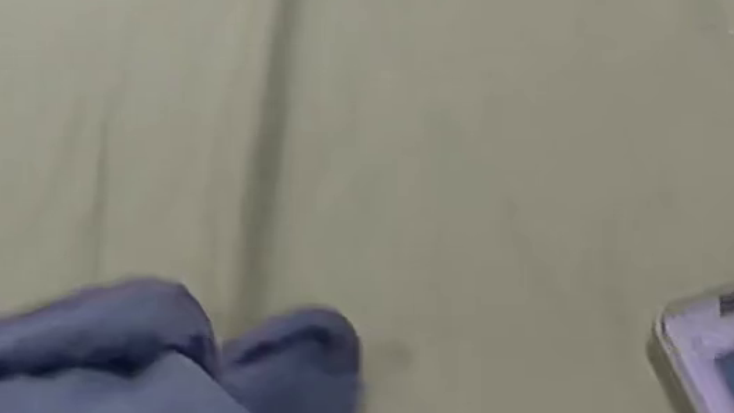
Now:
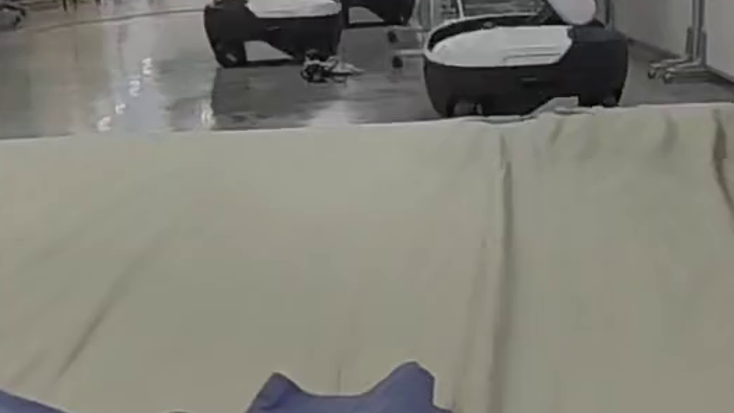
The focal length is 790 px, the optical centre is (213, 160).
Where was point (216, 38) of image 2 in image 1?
out of view
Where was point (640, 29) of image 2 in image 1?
out of view
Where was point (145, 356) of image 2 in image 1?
out of view
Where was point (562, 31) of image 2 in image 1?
out of view
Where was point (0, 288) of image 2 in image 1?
out of view
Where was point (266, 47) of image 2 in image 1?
out of view
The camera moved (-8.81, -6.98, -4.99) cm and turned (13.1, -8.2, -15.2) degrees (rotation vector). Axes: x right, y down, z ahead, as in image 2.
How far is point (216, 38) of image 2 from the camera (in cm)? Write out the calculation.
Match in image 1: out of view, so can't triangulate
Depth: about 411.0 cm
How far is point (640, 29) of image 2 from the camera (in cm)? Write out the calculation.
Match in image 1: out of view, so can't triangulate
Depth: about 368.6 cm
